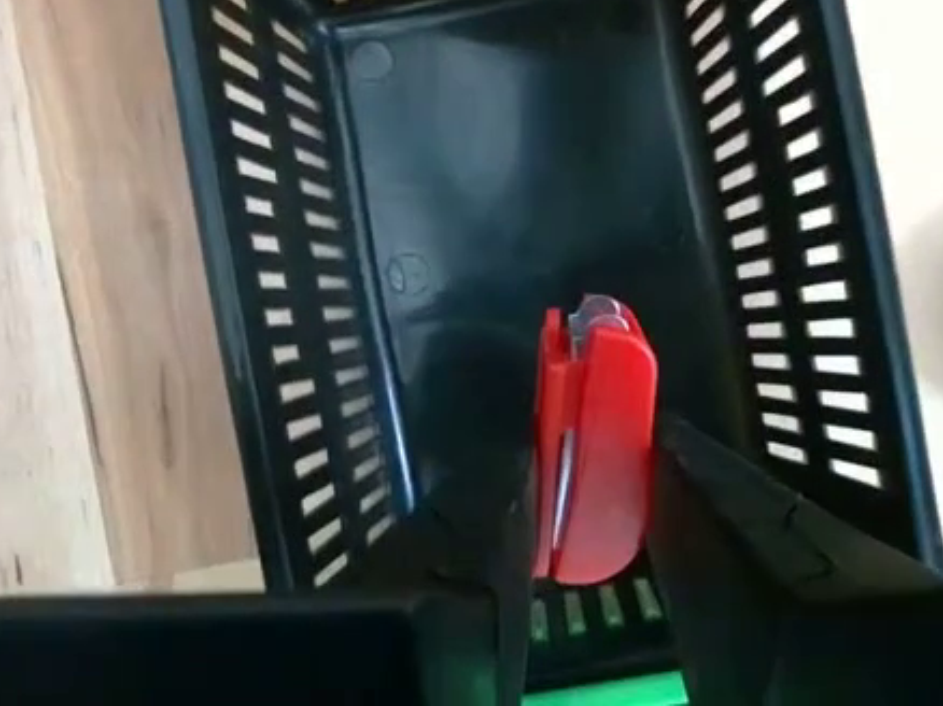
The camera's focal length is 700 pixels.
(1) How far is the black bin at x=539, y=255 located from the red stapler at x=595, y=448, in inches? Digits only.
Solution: 3.3
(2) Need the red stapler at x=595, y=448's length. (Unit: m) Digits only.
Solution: 0.041
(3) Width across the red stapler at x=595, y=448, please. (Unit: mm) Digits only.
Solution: 15
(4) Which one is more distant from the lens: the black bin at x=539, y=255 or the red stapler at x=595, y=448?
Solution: black bin
